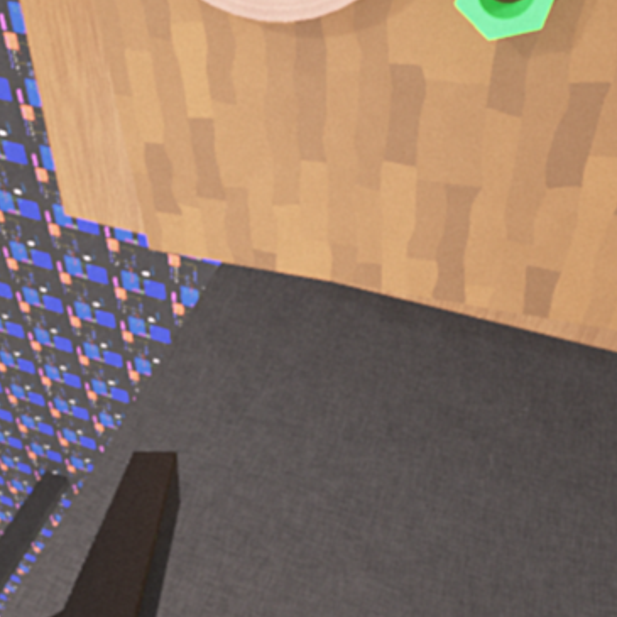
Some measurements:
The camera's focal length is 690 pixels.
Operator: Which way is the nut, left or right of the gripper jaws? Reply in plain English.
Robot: To bring the tool in line with the nut, nudge it right.
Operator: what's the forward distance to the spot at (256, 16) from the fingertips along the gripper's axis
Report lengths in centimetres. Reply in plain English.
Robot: The fingertips would come level with the spot at (256, 16) after a forward move of 27.2 cm.
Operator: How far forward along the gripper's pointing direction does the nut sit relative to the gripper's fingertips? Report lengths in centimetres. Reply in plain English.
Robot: Counting only the direction the gripper points, the nut is ahead of the jaw tips by 23.3 cm.
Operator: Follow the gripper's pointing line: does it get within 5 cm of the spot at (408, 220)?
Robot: No
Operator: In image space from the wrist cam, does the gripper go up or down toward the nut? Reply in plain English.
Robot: In the gripper's camera frame, the direction toward the nut is up.
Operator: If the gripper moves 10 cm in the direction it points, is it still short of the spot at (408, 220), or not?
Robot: Yes
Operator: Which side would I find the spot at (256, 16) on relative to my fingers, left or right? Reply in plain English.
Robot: The side of the gripper that the spot at (256, 16) is on is the left.
